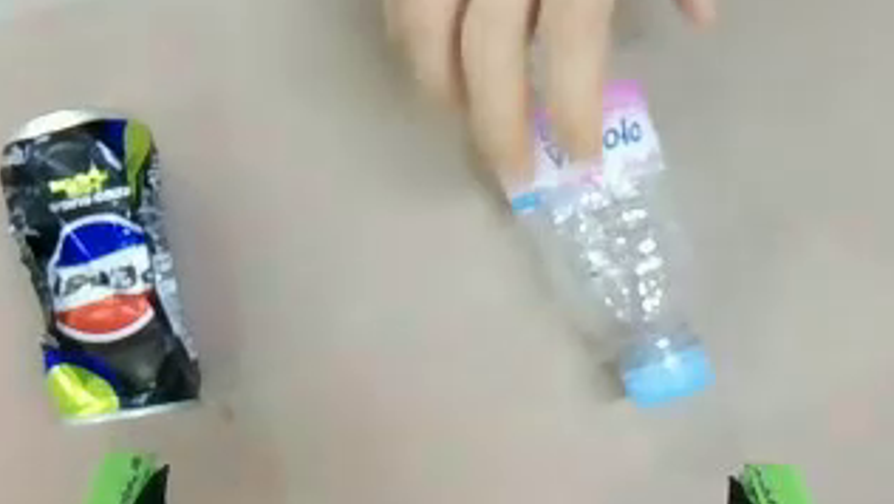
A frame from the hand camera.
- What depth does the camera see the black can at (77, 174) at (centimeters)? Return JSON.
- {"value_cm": 34.5}
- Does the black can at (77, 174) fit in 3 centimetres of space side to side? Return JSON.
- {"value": false}
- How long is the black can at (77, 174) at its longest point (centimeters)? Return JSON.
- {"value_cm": 10.7}
